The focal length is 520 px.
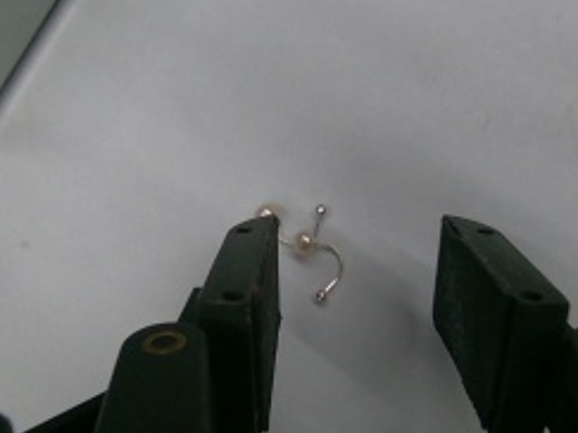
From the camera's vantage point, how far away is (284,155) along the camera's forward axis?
125 mm

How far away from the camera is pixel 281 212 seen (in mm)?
123

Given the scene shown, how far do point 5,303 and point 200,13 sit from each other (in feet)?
0.280

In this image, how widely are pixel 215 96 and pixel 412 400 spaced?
0.281ft

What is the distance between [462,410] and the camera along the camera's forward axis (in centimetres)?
11.1

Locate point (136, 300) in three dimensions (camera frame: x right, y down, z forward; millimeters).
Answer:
(-36, 20, 123)

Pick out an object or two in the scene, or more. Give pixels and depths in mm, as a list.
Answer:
- small gold ear-hook earring (305,241): 121 mm

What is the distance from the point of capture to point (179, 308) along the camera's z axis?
12.1 centimetres

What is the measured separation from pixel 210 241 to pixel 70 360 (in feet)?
0.141

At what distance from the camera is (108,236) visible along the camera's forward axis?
0.126 meters

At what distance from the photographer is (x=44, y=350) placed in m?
0.123

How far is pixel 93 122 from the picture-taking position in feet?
0.429

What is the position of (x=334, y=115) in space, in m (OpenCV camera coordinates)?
(0.011, -0.024, 0.125)

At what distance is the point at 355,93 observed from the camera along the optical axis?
125 mm

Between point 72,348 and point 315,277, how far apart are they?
59 millimetres
